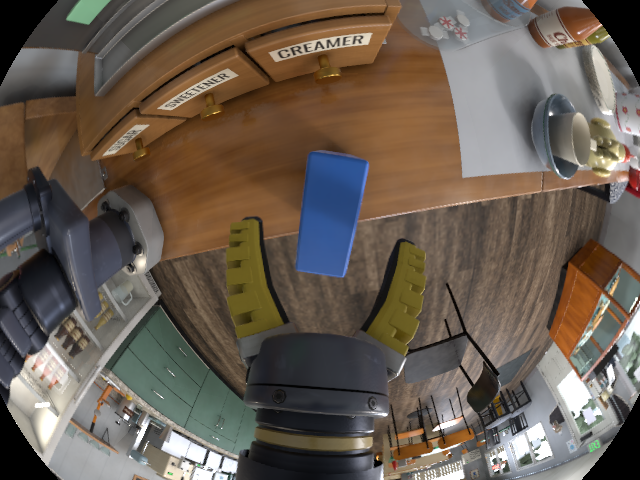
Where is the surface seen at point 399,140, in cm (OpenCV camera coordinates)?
(9.6, -12.1, 22.8)

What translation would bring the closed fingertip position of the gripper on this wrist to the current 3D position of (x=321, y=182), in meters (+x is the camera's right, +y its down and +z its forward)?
(-0.004, -0.044, 0.012)

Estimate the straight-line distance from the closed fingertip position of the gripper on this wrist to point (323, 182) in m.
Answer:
0.05

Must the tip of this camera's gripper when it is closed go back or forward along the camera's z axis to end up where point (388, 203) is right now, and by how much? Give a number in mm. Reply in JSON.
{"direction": "forward", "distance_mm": 140}

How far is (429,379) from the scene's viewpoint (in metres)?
1.84

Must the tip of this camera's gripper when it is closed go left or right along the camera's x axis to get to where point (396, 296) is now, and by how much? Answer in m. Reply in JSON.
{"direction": "right", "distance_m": 0.029}

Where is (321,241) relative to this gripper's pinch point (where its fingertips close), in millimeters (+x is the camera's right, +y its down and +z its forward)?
(-4, -6, 30)

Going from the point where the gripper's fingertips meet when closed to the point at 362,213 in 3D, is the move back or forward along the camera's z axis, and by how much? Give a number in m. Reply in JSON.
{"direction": "forward", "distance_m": 0.148}

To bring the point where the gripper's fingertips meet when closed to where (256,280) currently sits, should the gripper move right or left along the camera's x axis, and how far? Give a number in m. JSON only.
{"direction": "left", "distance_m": 0.031}

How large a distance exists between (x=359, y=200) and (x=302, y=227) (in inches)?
1.70

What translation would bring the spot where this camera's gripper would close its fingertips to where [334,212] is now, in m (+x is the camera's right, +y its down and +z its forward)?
(0.005, -0.025, 0.020)

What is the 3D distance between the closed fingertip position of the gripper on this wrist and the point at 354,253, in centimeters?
111.7

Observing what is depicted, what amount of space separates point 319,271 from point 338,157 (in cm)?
8.4

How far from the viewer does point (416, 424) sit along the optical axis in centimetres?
266.7

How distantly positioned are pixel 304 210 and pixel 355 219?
35 mm

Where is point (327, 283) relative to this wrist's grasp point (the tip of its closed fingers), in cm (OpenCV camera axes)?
(4.2, 26.5, 119.5)

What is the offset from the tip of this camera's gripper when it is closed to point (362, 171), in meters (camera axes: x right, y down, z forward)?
(0.022, -0.051, 0.008)

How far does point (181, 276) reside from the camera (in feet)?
4.55

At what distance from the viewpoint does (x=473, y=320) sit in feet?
4.71

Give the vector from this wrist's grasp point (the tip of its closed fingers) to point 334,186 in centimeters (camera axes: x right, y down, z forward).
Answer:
(0.5, -4.2, 1.3)
